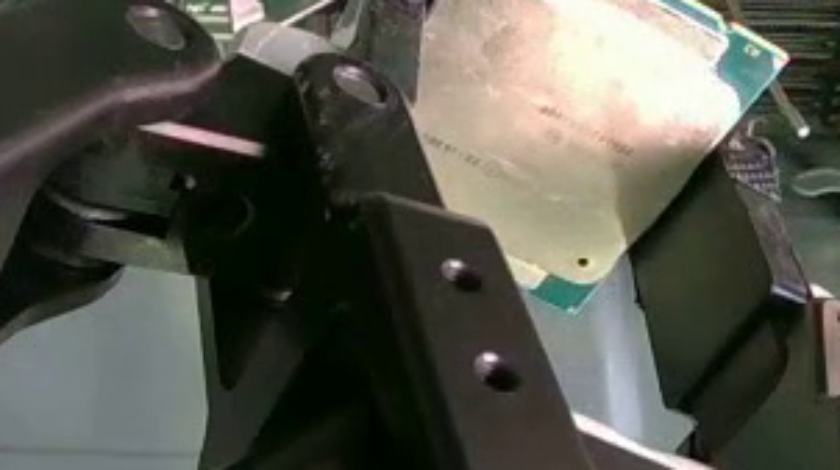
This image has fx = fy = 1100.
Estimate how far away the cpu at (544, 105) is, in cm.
14.3
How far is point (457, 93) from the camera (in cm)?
14.1
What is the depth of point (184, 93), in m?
0.105
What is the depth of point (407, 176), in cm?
10.6
